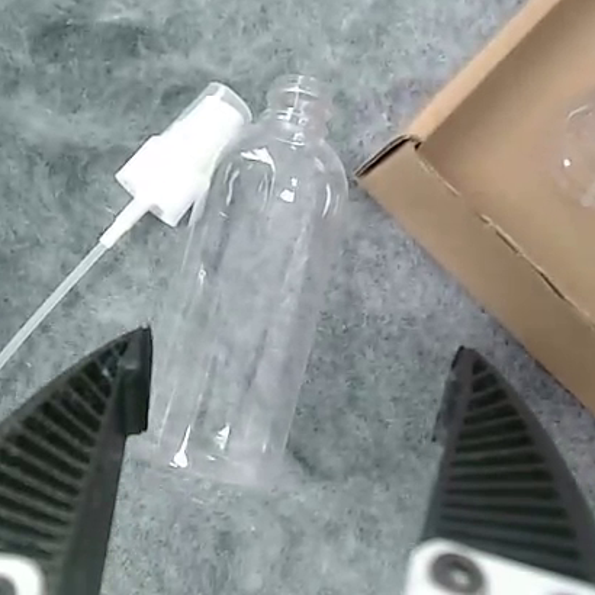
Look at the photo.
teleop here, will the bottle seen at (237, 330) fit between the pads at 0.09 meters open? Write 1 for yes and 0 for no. 1
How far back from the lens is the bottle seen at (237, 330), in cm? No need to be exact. About 20 centimeters.
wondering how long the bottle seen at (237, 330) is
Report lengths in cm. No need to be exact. About 13 centimeters.
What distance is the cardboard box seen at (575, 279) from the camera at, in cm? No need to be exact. Maybe 21 centimeters.
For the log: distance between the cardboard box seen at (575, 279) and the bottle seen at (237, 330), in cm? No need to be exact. ~11 centimeters
